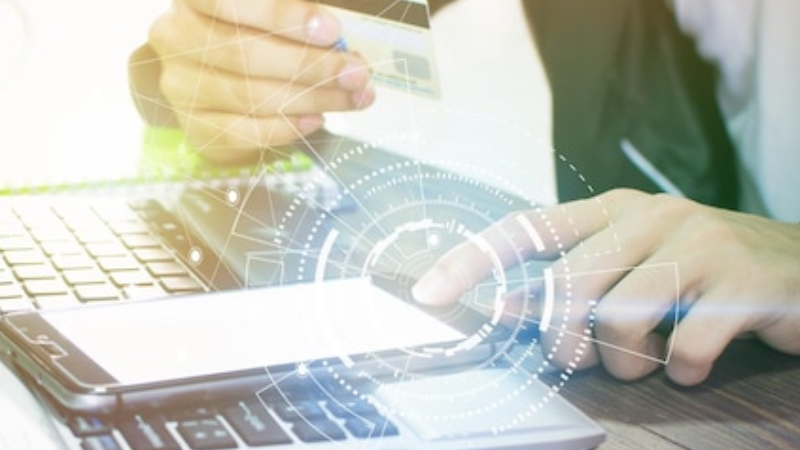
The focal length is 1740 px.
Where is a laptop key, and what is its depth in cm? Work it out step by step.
Pixel: (254, 424)
Edges: (224, 407), (290, 443)
Size in pixels = √((290 - 224)² + (443 - 407)²) = 75 px
Real size ≈ 2.0 cm
Depth = focal length · real size / size in pixels = 1740 · 2.0 / 75 = 46.4 cm
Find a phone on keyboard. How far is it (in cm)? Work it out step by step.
Pixel: (227, 343)
Edges: (0, 358), (485, 328)
Size in pixels = √((485 - 0)² + (358 - 328)²) = 486 px
Real size ≈ 13.7 cm
Depth = focal length · real size / size in pixels = 1740 · 13.7 / 486 = 49.0 cm
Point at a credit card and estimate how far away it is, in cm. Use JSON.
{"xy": [364, 19], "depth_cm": 62.2}
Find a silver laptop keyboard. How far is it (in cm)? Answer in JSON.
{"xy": [121, 273], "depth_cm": 56.8}
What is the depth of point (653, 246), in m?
0.56
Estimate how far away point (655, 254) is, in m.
0.55
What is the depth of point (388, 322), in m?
0.51
